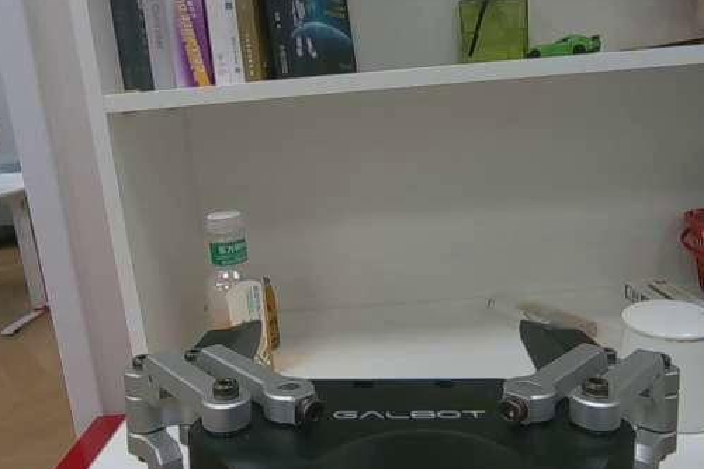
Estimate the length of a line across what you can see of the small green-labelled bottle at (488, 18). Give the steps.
Real size ≈ 8.9 cm
Endpoints: (460, 18), (527, 18)
Apparent size = 527 − 460 = 67 px
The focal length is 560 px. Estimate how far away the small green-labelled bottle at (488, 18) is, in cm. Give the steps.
Distance from the camera = focal length × real size / apparent size = 560 × 8.9 / 67 = 74.4 cm
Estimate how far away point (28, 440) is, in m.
1.932
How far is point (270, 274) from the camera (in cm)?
85.0
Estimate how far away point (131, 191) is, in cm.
61.6
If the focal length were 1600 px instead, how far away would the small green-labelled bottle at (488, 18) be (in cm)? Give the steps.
Distance from the camera = focal length × real size / apparent size = 1600 × 8.9 / 67 = 212.5 cm
